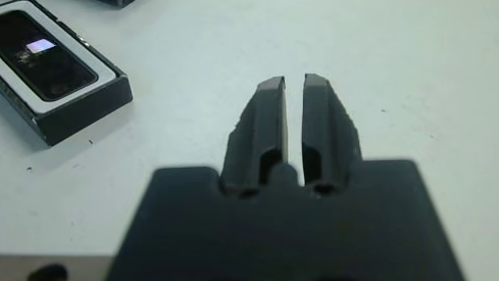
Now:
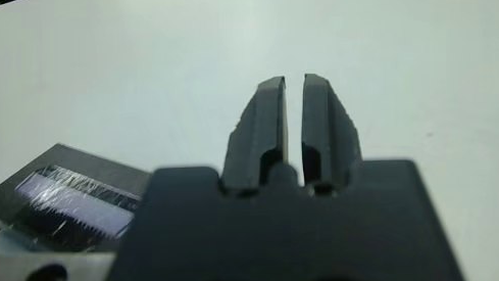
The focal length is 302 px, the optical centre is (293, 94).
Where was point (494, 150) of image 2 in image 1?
[431, 143]
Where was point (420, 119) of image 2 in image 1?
[383, 92]
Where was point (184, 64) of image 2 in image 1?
out of view
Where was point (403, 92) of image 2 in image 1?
[382, 62]
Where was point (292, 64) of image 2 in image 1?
out of view
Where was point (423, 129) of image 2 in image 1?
[380, 101]
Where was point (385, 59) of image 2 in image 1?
[383, 26]
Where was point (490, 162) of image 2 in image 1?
[420, 151]
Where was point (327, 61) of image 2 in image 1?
[327, 7]
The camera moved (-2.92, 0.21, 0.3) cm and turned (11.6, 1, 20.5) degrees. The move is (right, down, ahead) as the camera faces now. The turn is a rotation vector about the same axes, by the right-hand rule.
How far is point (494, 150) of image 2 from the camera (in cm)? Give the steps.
Same point in image 1: (431, 143)
Lens distortion: small
With the camera's turn undone = (431, 143) rotated by (-11.6, -1, -20.5) degrees = (449, 153)
Parallax in x = 449 - 494 = -45 px
Pixels from centre = 449 - 293 = 156 px
Depth = (focal length · move right - pixels from centre · move ahead) / parallax = (302 · (-2.92) - 156 · 0.3) / (-45) = (-881.84 - 46.8) / (-45) = -928.64 / (-45) = 20.6 cm
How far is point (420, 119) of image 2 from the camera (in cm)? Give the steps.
Same point in image 1: (383, 92)
Lens distortion: small
With the camera's turn undone = (383, 92) rotated by (-11.6, -1, -20.5) degrees = (383, 121)
Parallax in x = 383 - 420 = -37 px
Pixels from centre = 383 - 293 = 90 px
Depth = (focal length · move right - pixels from centre · move ahead) / parallax = (302 · (-2.92) - 90 · 0.3) / (-37) = (-881.84 - 27) / (-37) = -908.84 / (-37) = 24.6 cm
